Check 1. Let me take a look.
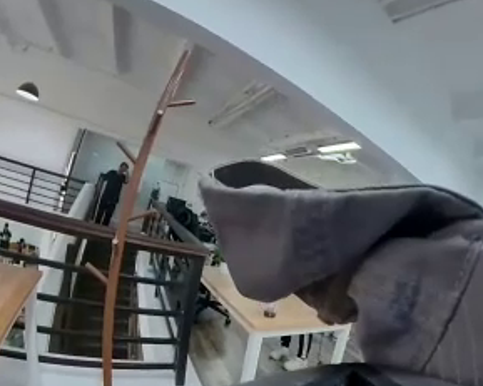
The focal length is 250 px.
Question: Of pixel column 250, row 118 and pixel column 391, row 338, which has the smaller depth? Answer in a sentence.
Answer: The closer one is pixel column 391, row 338.

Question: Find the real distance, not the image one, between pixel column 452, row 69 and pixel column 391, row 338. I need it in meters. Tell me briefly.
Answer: Approximately 3.10 meters.

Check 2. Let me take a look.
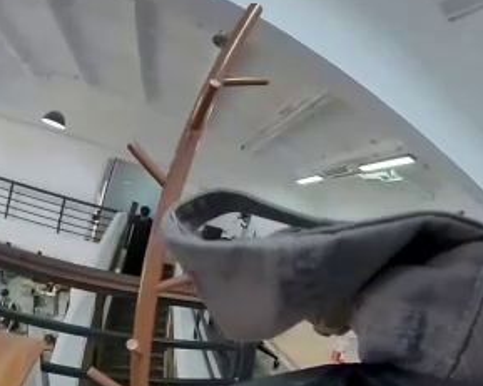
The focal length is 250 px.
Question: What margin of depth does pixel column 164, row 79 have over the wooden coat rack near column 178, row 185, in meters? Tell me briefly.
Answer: 4.47 meters behind.

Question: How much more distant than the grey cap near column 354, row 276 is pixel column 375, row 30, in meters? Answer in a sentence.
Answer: That's about 1.19 meters.

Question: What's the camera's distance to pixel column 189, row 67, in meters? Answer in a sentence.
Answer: That's 4.32 meters.

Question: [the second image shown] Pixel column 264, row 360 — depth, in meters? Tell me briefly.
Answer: About 2.28 meters.

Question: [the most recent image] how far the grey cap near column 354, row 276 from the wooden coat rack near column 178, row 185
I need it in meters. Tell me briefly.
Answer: About 0.40 meters, straight-line.

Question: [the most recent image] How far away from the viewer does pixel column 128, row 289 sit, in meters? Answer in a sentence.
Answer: It's roughly 0.91 meters from the lens.

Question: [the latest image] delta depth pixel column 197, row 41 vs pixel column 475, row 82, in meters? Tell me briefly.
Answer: By about 2.06 meters.

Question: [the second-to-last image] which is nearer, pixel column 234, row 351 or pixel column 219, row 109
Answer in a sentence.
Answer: It looks like pixel column 234, row 351 is nearer.

